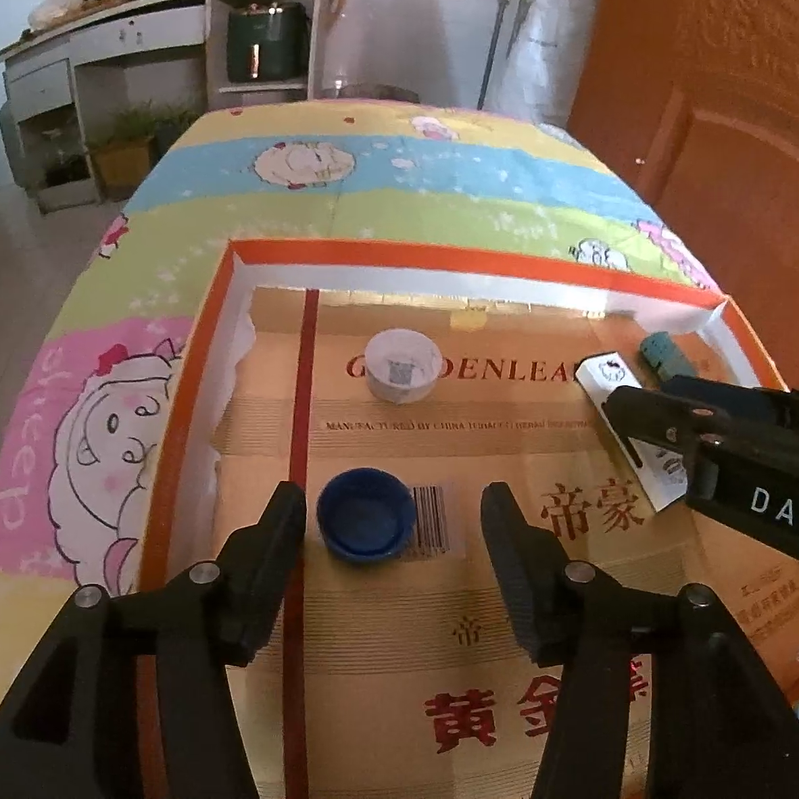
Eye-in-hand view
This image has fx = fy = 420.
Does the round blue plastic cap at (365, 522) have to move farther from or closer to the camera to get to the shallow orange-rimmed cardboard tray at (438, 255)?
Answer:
Farther
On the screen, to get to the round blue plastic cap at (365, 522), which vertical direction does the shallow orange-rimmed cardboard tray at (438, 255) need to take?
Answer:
Down
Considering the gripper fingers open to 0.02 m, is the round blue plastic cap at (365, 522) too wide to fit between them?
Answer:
Yes
